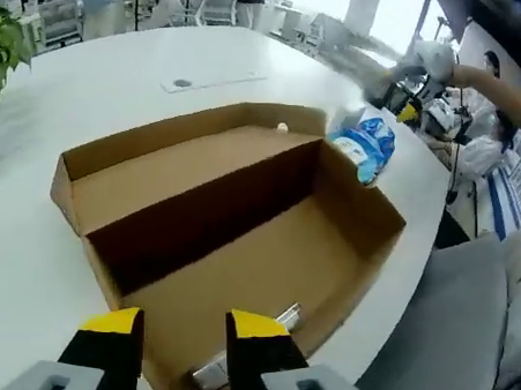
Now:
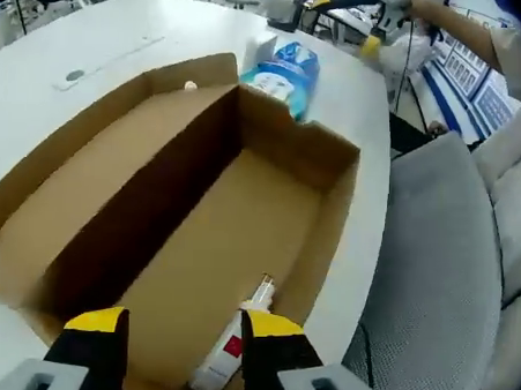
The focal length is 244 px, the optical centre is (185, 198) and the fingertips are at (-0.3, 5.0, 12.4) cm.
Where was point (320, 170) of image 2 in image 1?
[367, 232]
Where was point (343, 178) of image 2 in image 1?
[384, 245]
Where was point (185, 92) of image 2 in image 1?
[277, 131]
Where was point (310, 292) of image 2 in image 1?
[323, 331]
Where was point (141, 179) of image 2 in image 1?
[214, 187]
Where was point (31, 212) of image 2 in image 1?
[109, 179]
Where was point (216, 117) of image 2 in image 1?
[297, 159]
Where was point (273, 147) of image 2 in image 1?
[335, 200]
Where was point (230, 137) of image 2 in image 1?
[303, 181]
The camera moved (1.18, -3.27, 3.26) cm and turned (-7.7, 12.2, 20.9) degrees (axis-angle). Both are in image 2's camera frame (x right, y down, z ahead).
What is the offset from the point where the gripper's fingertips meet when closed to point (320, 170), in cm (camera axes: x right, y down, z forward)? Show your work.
Same point in image 1: (367, 232)
Lens distortion: too large to triangulate
Depth by eye ≈ 25.1 cm
Right of the camera ≈ 15.6 cm
Down from the camera ≈ -3.3 cm
From the fingertips = (right, down, depth) - fingertips = (15.6, -3.3, 25.1) - (-0.3, 5.0, 12.4) = (15.9, -8.3, 12.7) cm
If I closed now, would that point be between the fingertips? no
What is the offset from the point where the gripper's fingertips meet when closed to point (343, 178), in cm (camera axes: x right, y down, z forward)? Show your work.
Same point in image 1: (384, 245)
Lens distortion: too large to triangulate
Depth by eye ≈ 22.2 cm
Right of the camera ≈ 16.9 cm
Down from the camera ≈ -2.2 cm
From the fingertips = (right, down, depth) - fingertips = (16.9, -2.2, 22.2) - (-0.3, 5.0, 12.4) = (17.2, -7.2, 9.8) cm
If I closed now, would that point be between the fingertips? no
